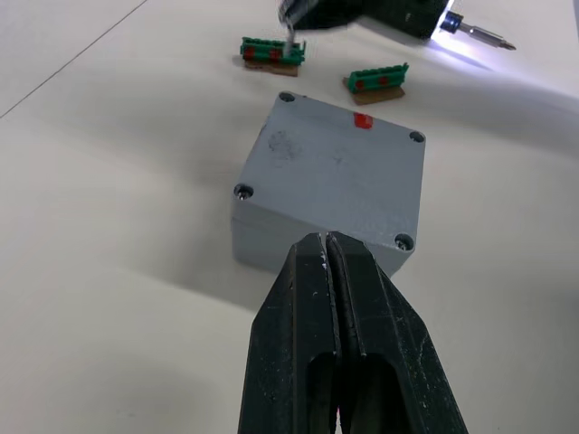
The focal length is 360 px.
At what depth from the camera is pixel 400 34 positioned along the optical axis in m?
0.351

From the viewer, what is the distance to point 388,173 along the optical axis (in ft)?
0.563

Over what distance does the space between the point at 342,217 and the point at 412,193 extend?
0.129 ft

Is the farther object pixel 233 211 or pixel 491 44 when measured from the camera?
pixel 491 44

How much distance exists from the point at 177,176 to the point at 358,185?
0.387 feet

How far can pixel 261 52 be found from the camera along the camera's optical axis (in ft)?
0.916

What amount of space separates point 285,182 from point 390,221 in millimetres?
49

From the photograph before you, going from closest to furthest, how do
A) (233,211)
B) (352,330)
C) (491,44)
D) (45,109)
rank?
(352,330)
(233,211)
(45,109)
(491,44)

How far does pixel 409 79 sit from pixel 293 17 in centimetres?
18.1

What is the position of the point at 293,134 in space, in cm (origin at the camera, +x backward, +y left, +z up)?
(-17.7, -0.2, 4.1)

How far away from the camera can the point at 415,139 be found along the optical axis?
0.621ft

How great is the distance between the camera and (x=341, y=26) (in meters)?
0.174

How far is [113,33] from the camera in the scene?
297mm

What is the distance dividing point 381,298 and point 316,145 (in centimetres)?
12.0

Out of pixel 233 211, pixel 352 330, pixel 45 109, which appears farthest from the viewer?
pixel 45 109

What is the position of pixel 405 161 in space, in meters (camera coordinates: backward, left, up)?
(-0.177, -0.058, 0.027)

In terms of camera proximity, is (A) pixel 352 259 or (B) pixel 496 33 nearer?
(A) pixel 352 259

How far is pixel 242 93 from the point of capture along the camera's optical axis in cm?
27.3

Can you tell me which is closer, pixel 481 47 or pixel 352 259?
pixel 352 259

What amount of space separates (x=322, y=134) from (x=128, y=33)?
0.226 m

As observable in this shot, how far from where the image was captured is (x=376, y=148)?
0.589ft

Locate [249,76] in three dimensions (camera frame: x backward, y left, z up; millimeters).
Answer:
(-285, 32, 113)

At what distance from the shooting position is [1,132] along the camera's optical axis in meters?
0.228
